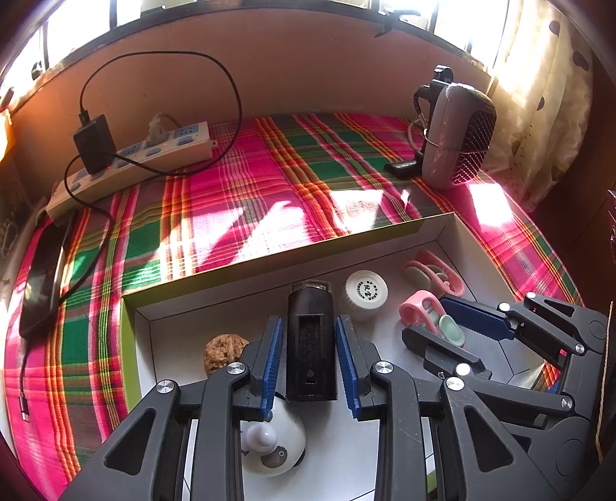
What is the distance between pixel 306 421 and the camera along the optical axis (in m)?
0.107

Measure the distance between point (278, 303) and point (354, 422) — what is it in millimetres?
85

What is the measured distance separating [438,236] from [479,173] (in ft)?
0.853

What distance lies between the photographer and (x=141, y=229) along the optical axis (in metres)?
0.175

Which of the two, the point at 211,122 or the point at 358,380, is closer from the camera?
the point at 358,380

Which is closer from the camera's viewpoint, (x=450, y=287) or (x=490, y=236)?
(x=450, y=287)

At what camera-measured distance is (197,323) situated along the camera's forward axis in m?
0.133

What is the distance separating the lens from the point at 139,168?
0.675 feet

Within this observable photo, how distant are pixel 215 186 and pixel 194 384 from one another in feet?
0.616

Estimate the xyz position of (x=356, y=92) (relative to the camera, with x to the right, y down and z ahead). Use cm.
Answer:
(8.9, -30.8, 34.7)

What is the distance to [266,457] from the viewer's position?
0.080 metres

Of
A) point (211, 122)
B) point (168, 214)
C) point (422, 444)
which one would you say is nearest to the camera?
point (422, 444)

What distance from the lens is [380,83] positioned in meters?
0.337

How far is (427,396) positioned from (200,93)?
1.357ft

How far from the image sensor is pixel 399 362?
0.130 meters

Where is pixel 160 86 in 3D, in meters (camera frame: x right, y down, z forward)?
(-0.216, -0.258, 0.226)

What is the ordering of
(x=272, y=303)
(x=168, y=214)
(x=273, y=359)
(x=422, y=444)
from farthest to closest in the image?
(x=168, y=214), (x=272, y=303), (x=273, y=359), (x=422, y=444)

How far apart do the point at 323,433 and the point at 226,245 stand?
14.3 cm

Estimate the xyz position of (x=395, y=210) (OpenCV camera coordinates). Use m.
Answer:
(0.084, -0.049, 0.213)

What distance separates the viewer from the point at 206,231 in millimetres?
177

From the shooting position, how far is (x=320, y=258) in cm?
14.3

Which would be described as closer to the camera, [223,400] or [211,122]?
[223,400]

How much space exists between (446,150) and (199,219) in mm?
251
